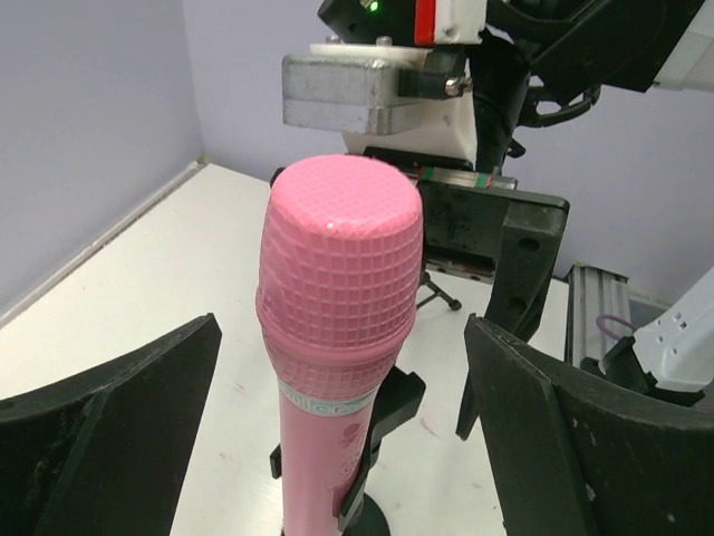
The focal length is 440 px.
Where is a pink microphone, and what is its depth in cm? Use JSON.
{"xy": [340, 250], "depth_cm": 9.5}
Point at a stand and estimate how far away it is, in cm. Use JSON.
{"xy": [399, 395], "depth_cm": 22.0}
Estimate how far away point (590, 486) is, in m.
0.070
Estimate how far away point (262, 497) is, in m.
0.455
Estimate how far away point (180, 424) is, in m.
0.118
